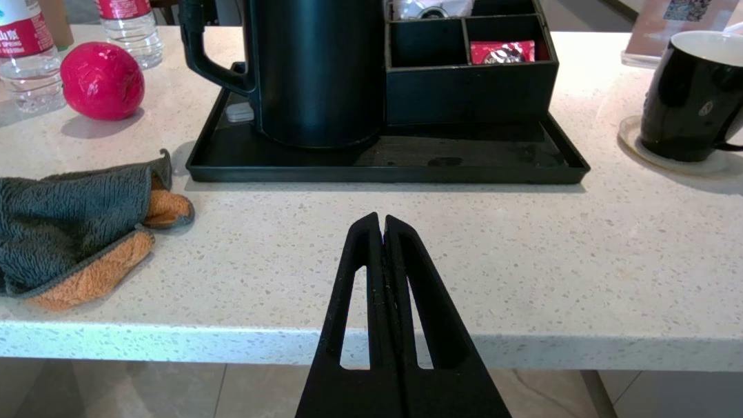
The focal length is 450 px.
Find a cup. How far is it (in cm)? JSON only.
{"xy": [717, 78], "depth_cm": 37.4}
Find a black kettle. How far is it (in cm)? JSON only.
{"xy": [310, 83], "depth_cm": 39.8}
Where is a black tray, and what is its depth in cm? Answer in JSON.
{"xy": [512, 152], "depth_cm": 44.3}
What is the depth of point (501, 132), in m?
0.47
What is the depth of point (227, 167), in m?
0.39
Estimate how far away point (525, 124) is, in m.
0.48
